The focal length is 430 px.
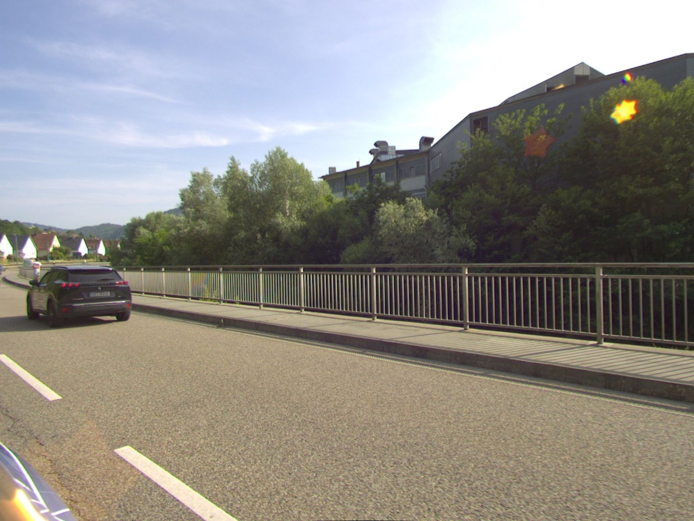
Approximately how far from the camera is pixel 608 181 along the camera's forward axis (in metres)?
27.1

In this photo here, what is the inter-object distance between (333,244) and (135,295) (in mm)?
29019

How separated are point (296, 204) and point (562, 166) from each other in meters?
23.4

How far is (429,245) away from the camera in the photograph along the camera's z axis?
85.0 ft

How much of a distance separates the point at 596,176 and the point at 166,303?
27.6 m

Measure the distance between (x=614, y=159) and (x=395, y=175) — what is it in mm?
36066

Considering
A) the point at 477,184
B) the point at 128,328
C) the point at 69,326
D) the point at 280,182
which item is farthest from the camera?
the point at 280,182

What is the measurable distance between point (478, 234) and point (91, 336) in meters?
24.8

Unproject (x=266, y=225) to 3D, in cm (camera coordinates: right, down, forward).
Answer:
(-883, -381, 4840)

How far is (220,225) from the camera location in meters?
51.9

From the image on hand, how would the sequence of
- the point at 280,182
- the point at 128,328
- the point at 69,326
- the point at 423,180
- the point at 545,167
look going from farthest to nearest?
the point at 423,180
the point at 280,182
the point at 545,167
the point at 128,328
the point at 69,326

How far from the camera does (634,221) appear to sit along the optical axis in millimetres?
22785

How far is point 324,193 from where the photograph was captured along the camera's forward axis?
46779 mm

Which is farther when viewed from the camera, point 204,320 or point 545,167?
point 545,167

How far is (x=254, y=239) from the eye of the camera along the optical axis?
43974 millimetres

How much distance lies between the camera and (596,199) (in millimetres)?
24357

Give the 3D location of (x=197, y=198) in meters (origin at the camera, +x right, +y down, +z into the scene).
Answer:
(-18.13, -7.32, 53.67)

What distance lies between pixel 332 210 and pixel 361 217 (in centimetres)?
322

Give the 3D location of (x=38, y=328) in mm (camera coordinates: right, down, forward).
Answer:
(-7740, 1666, 11308)

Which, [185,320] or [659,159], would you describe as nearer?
[185,320]

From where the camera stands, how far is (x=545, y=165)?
3227 centimetres

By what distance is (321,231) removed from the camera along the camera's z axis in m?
39.1
